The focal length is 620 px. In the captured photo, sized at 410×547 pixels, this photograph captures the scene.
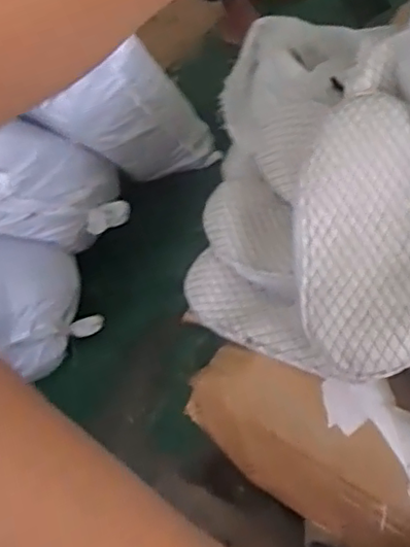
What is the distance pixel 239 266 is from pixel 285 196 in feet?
0.405

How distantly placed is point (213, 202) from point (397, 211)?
0.307 meters

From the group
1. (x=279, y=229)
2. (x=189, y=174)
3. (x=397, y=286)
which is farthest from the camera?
(x=189, y=174)

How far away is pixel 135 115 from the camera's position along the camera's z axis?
1.408 metres

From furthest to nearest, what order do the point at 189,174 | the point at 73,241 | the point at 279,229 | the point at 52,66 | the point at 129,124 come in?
the point at 189,174, the point at 73,241, the point at 129,124, the point at 279,229, the point at 52,66

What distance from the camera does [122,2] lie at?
0.959 feet

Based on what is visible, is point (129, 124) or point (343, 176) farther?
point (129, 124)

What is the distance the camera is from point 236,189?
93.0cm

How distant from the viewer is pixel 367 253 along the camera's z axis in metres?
0.724

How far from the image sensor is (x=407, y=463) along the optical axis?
2.421 feet

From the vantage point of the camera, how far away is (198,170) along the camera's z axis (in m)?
1.791

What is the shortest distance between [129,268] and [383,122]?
109.3 cm

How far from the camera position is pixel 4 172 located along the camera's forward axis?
1.268m

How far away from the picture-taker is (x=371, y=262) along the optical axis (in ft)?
2.356

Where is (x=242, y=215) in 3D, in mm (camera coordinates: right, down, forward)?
(54, -84, 892)

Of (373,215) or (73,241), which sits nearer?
(373,215)

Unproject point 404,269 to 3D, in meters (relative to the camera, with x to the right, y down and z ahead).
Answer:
(0.224, -0.005, 0.692)

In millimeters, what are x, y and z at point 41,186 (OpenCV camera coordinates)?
(-360, -196, 1403)

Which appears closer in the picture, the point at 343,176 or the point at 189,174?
the point at 343,176

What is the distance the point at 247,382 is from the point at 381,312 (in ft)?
0.720

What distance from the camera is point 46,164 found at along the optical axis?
4.645 feet

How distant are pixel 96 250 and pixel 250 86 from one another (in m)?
0.606

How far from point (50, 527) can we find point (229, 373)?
69.7 centimetres
